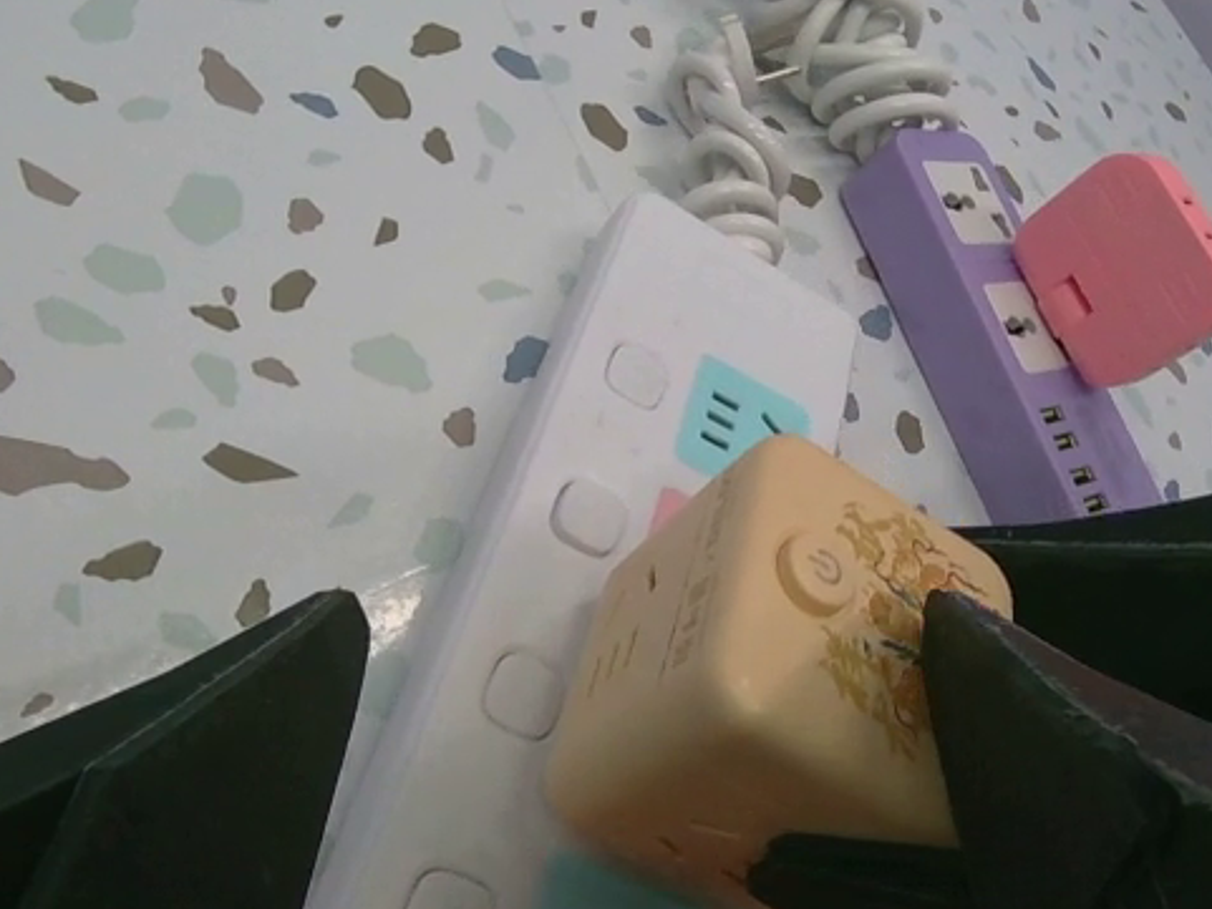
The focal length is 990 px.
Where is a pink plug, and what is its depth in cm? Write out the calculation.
Pixel: (1135, 278)
Opposite edges: (1071, 182), (1182, 354)
Size in the image = sqrt((1182 - 1071)^2 + (354 - 182)^2) = 205 px
Actual size ≈ 6.5 cm
Distance = focal length * actual size / size in the image = 990 * 6.5 / 205 = 31.4 cm
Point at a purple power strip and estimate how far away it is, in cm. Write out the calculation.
Pixel: (1044, 441)
Opposite edges: (922, 371), (1037, 313)
Size in the image = sqrt((1037 - 922)^2 + (371 - 313)^2) = 129 px
Actual size ≈ 4.2 cm
Distance = focal length * actual size / size in the image = 990 * 4.2 / 129 = 32.2 cm
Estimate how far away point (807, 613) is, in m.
0.145
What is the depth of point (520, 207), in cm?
28.1
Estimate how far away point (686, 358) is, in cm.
24.7
